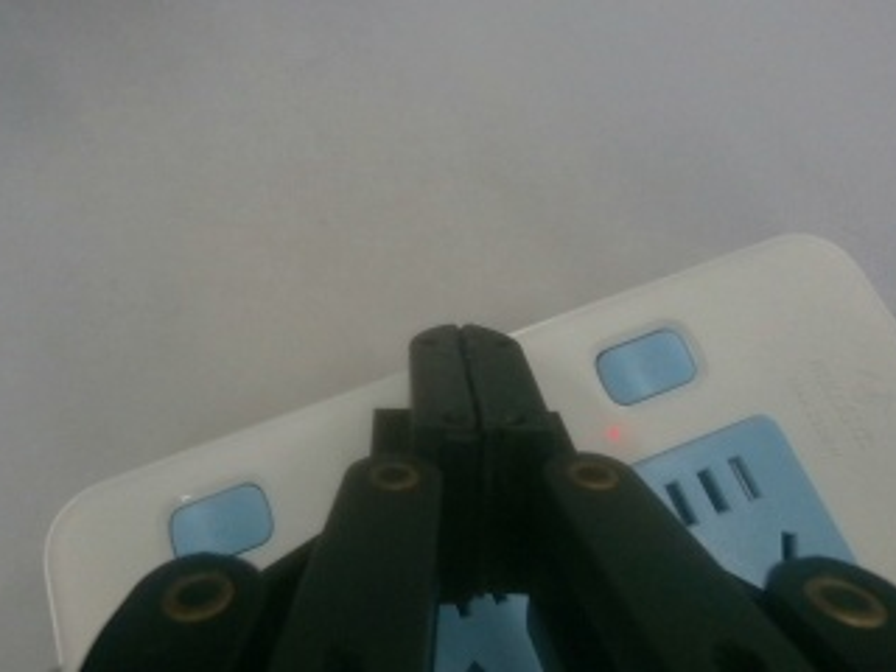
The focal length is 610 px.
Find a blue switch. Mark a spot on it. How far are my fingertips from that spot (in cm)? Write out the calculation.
Where the fingertips would meet: at (453, 371), depth ≈ 11.2 cm
Blue switch: at (642, 368), depth ≈ 11.5 cm
Forward = object depth - fingertip depth = 11.5 - 11.2 = 0.3 cm
Right of the fingertips ≈ 3.6 cm
Down from the fingertips ≈ 0.0 cm
Straight-line distance = sqrt(forward^2 + right^2 + down^2) = sqrt(0.3^2 + 3.6^2 + 0.0^2) = 3.6 cm
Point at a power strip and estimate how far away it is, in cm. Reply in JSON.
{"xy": [737, 376], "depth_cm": 11.5}
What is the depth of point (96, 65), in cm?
17.8
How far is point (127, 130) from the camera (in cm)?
17.0
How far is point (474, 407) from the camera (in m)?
0.08
